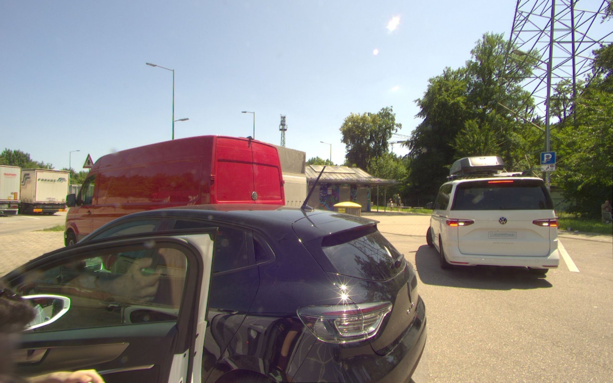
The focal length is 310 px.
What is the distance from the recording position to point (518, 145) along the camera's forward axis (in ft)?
157

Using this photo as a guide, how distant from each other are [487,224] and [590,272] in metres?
2.67

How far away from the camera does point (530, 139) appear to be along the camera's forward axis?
58268 mm

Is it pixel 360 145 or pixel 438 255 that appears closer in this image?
pixel 438 255

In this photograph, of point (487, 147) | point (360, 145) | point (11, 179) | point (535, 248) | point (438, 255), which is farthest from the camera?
point (360, 145)

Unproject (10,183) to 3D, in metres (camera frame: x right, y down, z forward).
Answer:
(-23.65, -1.08, 24.96)

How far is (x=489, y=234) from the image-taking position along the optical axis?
224 inches

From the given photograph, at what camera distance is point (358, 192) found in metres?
30.4

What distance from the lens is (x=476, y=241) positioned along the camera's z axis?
5.74m

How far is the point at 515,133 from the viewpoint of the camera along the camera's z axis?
49676mm

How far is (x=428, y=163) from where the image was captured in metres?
49.4

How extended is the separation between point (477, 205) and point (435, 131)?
1962 inches

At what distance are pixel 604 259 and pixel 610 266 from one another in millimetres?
887

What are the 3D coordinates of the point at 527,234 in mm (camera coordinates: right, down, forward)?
(3882, 625, 5524)

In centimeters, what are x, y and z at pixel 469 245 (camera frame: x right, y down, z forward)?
(300, 85, 579)

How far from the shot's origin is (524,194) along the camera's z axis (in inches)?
219

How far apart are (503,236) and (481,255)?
0.49 m

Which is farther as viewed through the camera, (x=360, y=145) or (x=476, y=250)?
(x=360, y=145)

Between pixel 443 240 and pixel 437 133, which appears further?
pixel 437 133

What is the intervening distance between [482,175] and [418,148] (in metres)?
46.9

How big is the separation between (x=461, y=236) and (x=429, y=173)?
48.8m

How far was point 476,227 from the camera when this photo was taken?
5749 millimetres

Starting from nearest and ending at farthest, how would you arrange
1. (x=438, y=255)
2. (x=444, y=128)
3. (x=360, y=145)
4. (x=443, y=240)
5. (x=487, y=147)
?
(x=443, y=240)
(x=438, y=255)
(x=487, y=147)
(x=444, y=128)
(x=360, y=145)
